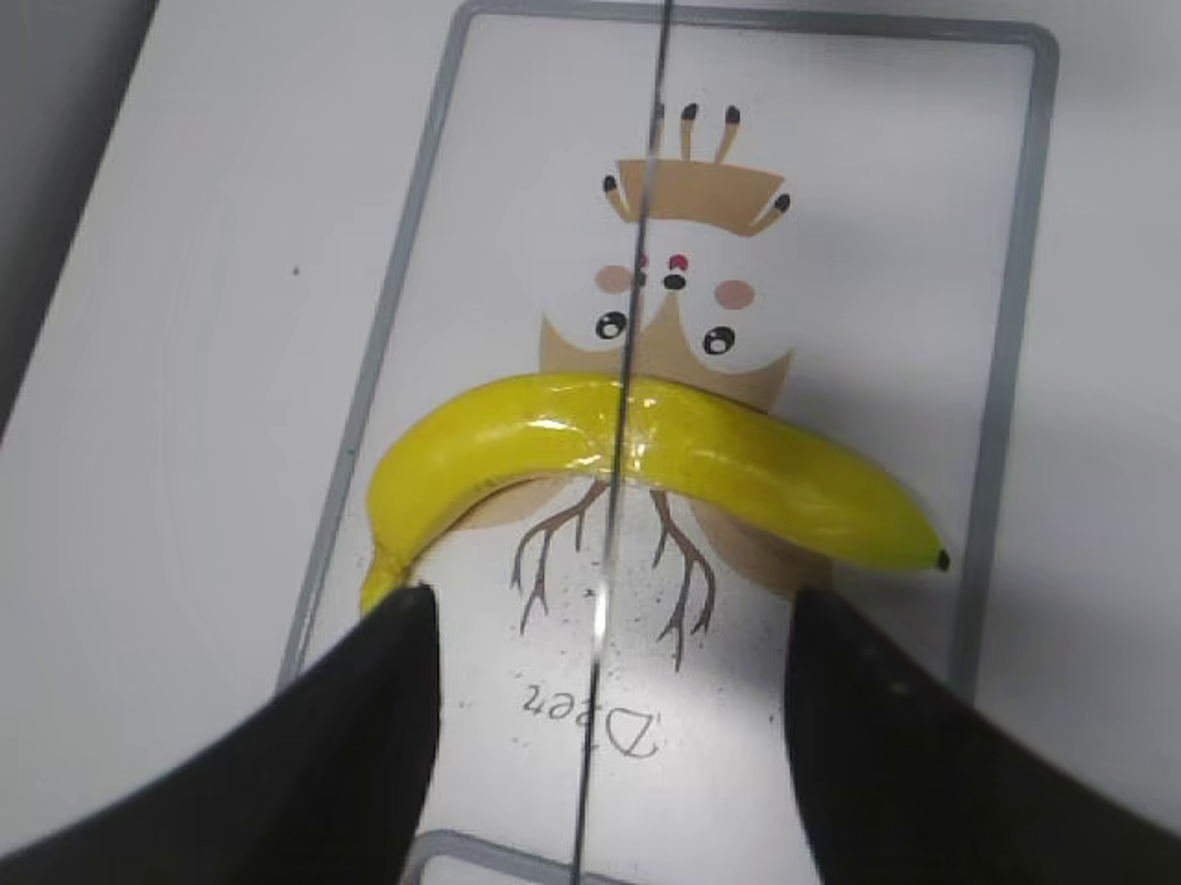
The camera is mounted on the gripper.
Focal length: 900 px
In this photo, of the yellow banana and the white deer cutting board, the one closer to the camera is the yellow banana.
